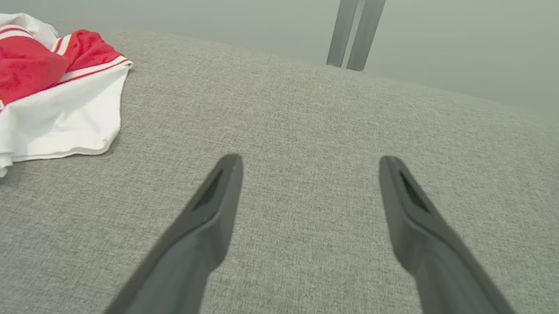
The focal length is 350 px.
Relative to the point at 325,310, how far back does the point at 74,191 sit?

0.036 m

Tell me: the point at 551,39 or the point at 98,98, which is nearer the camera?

the point at 98,98

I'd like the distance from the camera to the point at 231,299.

0.171 m

